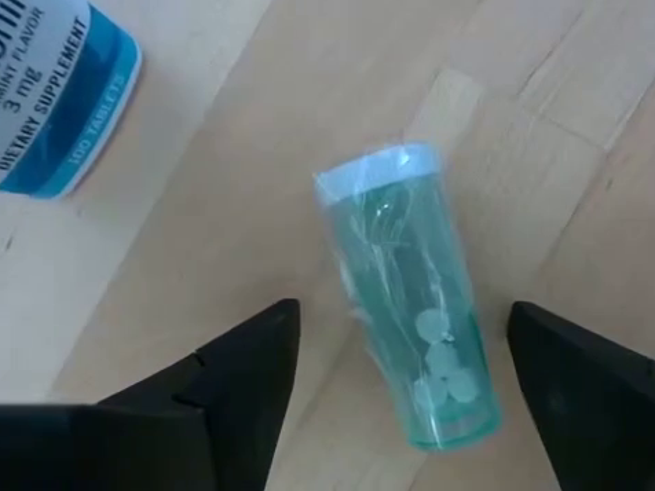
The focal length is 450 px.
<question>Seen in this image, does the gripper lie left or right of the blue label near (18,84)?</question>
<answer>Right.</answer>
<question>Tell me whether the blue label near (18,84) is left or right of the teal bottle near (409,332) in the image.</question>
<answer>Left.</answer>
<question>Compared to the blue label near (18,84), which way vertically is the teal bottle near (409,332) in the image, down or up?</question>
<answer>Down.</answer>
